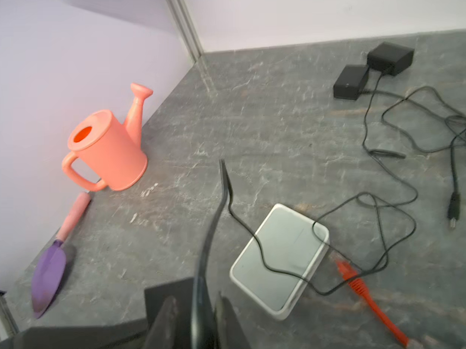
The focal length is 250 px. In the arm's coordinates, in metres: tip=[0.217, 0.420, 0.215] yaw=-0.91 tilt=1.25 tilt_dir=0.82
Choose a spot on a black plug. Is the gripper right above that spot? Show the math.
Black plug: pixel (203, 303)
Where the gripper would land: (193, 312)
Gap right in the picture ≈ 0.007 m
Gap up in the picture ≈ -0.001 m
Picture right, in the arm's axes = (cos(yaw), sin(yaw)) = (cos(-0.91), sin(-0.91)) = (0.614, -0.790)
Picture up, in the arm's axes = (-sin(yaw), cos(yaw)) = (0.790, 0.614)
Move = gap right · picture right + gap up · picture up = 0.007 · (0.614, -0.790) + (-0.001) · (0.790, 0.614) = (0.004, -0.006) m
New position = tip + move = (0.217, 0.420) + (0.004, -0.006) = (0.221, 0.414) m
Length of the move = √(0.004² + (-0.006)²) = 0.007 m
Lined up (within 0.02 m)? 0.007 < 0.02, so yes
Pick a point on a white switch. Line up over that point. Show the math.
White switch: pixel (281, 260)
Where the gripper would land: (193, 312)
Gap right in the picture ≈ 0.020 m
Gap up in the picture ≈ 0.091 m
Picture right, in the arm's axes = (cos(yaw), sin(yaw)) = (cos(-0.91), sin(-0.91)) = (0.614, -0.790)
Picture up, in the arm's axes = (-sin(yaw), cos(yaw)) = (0.790, 0.614)
Move = gap right · picture right + gap up · picture up = 0.020 · (0.614, -0.790) + 0.091 · (0.790, 0.614) = (0.084, 0.040) m
New position = tip + move = (0.217, 0.420) + (0.084, 0.040) = (0.301, 0.460) m
Length of the move = √(0.084² + 0.040²) = 0.093 m
Already lined up (within 0.02 m)? 0.093 ≥ 0.02, so no
